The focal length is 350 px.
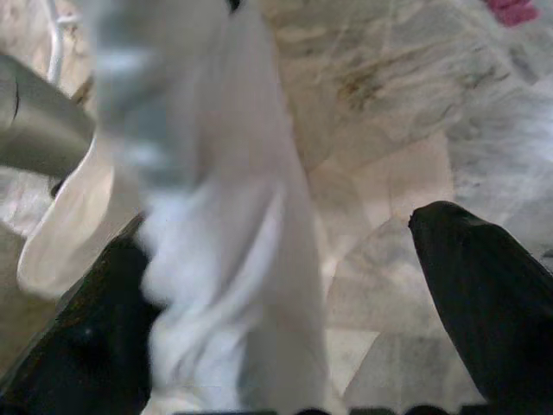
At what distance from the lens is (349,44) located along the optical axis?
1158 millimetres

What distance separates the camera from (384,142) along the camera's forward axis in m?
1.035

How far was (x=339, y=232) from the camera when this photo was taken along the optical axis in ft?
2.975

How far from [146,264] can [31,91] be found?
0.338 metres

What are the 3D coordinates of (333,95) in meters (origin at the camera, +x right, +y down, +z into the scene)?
(0.173, -0.329, 1.060)

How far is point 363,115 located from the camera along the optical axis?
105.5cm

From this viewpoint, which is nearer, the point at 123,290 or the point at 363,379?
the point at 123,290

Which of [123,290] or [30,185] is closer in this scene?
[123,290]

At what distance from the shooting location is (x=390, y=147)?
1.033m

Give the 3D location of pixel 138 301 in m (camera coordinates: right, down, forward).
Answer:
(-0.024, 0.017, 0.062)

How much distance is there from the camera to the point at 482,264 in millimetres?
69

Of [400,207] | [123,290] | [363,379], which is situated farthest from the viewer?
[400,207]

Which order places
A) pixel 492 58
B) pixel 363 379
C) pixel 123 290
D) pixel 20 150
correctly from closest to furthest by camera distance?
pixel 123 290
pixel 20 150
pixel 363 379
pixel 492 58

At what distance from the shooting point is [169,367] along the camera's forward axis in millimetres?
64

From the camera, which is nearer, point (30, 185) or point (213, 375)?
point (213, 375)

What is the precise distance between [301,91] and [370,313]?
2.130 feet

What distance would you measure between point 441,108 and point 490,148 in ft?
0.653

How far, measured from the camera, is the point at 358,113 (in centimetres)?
105.4

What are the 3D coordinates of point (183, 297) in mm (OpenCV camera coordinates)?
(-18, 18, 66)

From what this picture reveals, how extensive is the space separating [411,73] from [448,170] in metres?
0.364

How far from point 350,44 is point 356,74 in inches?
5.05

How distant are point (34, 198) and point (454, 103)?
125.9 centimetres

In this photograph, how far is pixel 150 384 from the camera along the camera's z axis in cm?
6.2
